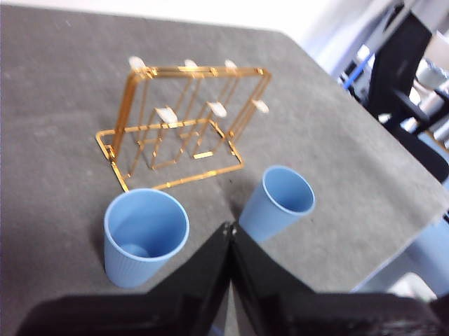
- Tell me how far the end effector's fingertips are from the pale blue ribbed cup near (145, 220). [cm] Roughly is fine. Digits only.
= 27
